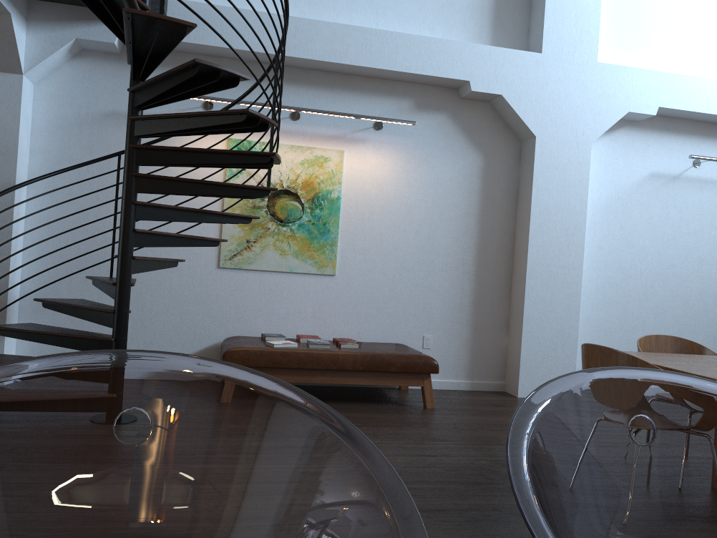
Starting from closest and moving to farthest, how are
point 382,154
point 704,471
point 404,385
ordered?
point 704,471 < point 404,385 < point 382,154

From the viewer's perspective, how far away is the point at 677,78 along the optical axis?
649 centimetres

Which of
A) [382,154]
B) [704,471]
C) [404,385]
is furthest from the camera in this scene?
[382,154]

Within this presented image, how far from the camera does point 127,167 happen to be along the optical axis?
13.9 ft

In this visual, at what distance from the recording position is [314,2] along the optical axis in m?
6.02

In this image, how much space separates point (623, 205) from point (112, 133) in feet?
16.8

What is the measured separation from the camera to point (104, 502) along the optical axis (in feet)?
2.13

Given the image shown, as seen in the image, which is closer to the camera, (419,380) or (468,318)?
(419,380)

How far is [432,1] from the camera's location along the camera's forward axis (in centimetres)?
626

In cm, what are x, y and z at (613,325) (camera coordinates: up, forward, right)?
(-60, 671, 269)

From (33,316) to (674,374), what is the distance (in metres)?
5.72

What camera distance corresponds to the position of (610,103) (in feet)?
20.8

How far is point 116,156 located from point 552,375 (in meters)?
4.48

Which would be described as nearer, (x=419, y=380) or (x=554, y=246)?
(x=419, y=380)

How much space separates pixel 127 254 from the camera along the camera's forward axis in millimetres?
4256

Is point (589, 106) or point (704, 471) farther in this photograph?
point (589, 106)

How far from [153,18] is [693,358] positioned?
11.7 feet

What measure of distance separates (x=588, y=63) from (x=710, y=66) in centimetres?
168

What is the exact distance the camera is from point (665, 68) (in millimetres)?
6798

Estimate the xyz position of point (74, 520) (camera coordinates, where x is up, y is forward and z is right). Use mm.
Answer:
(-253, 637, -287)

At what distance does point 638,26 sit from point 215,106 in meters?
4.49

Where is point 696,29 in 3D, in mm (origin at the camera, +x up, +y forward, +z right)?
(2581, 6870, 3647)

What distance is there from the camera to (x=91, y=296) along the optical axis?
222 inches
